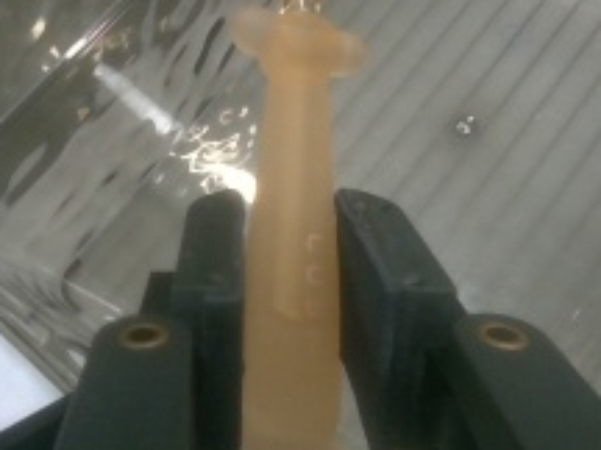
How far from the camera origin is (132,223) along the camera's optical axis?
200 millimetres

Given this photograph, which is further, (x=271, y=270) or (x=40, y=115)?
(x=40, y=115)

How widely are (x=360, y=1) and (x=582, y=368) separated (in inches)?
5.60

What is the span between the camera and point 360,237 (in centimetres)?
8.3

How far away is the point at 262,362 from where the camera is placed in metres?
0.09

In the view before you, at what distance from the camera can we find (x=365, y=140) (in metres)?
0.21

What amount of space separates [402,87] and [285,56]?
12.5 cm

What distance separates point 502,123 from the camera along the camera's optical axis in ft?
0.68

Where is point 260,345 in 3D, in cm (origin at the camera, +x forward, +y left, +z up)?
(8.5, 0.6, -1.7)

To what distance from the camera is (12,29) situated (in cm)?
15.5

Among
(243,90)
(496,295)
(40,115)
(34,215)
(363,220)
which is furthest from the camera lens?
(243,90)

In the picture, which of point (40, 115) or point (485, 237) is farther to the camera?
point (485, 237)

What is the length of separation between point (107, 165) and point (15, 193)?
3.5 cm

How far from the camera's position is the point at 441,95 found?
0.21 meters

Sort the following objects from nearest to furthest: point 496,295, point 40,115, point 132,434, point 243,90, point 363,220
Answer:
point 132,434
point 363,220
point 40,115
point 496,295
point 243,90

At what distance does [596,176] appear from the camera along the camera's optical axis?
202 mm

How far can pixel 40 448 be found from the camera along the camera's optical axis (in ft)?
0.20

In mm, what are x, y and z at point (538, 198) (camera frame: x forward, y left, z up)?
(200, -75, 9)

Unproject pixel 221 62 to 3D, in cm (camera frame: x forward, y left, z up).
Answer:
(19.9, 2.7, 5.5)

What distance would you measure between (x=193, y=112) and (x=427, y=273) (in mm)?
146

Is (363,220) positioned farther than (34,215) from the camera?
No

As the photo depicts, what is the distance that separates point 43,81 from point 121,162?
0.05 meters

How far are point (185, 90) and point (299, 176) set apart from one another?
112 mm
